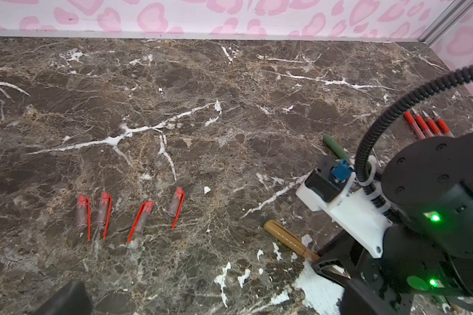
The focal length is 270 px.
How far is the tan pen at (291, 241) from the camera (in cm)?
33.3
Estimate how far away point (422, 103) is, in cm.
59.3
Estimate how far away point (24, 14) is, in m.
0.433
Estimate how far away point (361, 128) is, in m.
0.502
